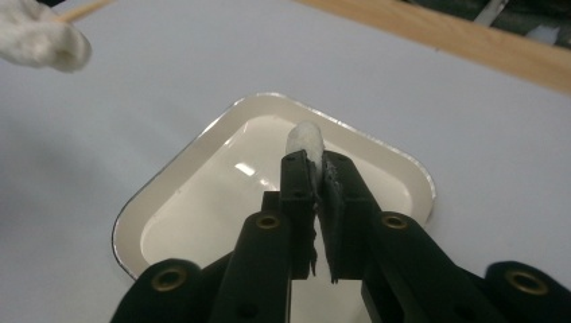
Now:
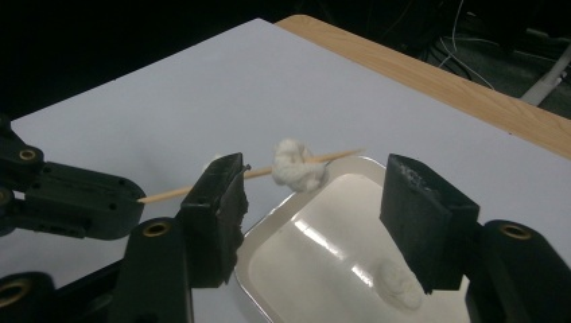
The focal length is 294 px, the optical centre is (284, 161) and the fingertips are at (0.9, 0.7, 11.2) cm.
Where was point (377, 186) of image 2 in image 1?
[292, 125]
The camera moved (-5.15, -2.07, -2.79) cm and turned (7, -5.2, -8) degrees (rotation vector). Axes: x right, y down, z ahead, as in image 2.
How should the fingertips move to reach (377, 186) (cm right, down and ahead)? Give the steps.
Match in image 1: (292, 125)
Lens distortion: small
Without the rotation = (292, 125) rotated by (-7, 5.2, 8) degrees = (321, 164)
Shift in x = 321 - 377 = -56 px
Pixels from centre = 321 - 284 = 37 px
Depth = (focal length · move right - pixels from centre · move ahead) / shift = (294 · (-5.15) - 37 · (-2.79)) / (-56) = (-1514.1 - (-103.23)) / (-56) = -1410.87 / (-56) = 25.2 cm
Right of the camera = (x - centre x) · depth / focal length = (377 - 284) · 25.2 / 294 = 8.0 cm
Down from the camera = (y - centre y) · depth / focal length = (186 - 161) · 25.2 / 294 = 2.1 cm
From the fingertips = (right, down, depth) - fingertips = (8.0, 2.1, 25.2) - (0.9, 0.7, 11.2) = (7.1, 1.4, 14.0) cm
Between the fingers? no
